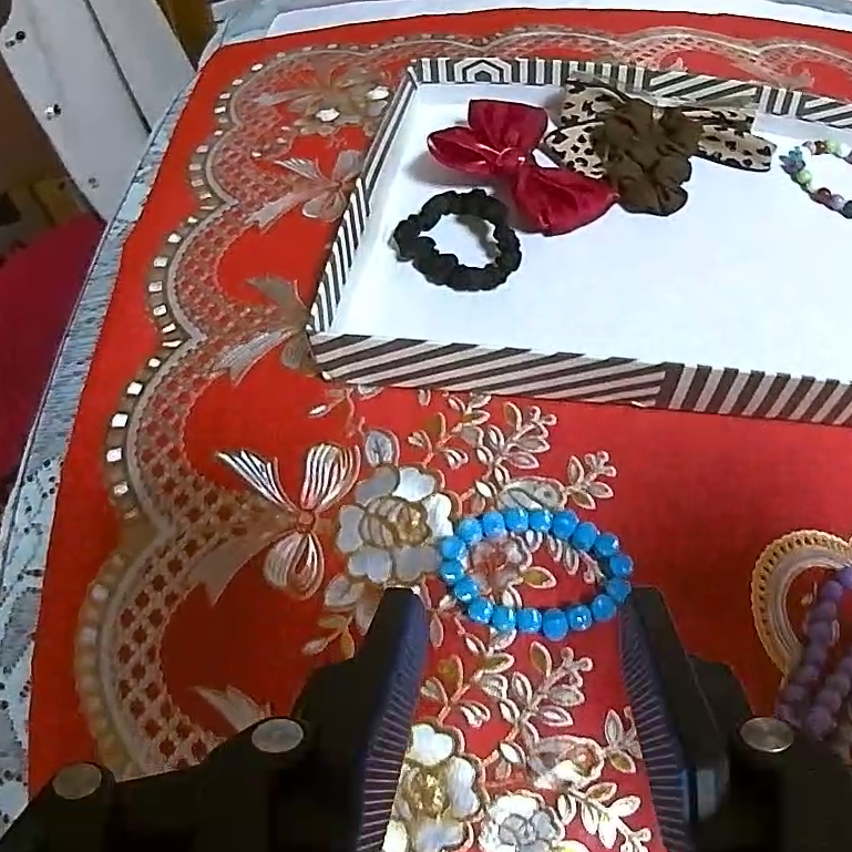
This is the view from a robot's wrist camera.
Query: Were this image turned on its side clockwise, would the red bow be shown above or below the black scrunchie seen at (411,239)?
A) below
B) above
Result: A) below
Query: If the gripper were directly over the black scrunchie seen at (411,239) but should be over the brown scrunchie seen at (645,140), which way should it shift to correct the error, right or left?
A) right
B) left
Result: A) right
Query: For someone looking through this camera's viewfinder, is the brown scrunchie seen at (645,140) on their right or left?
A) right
B) left
Result: A) right
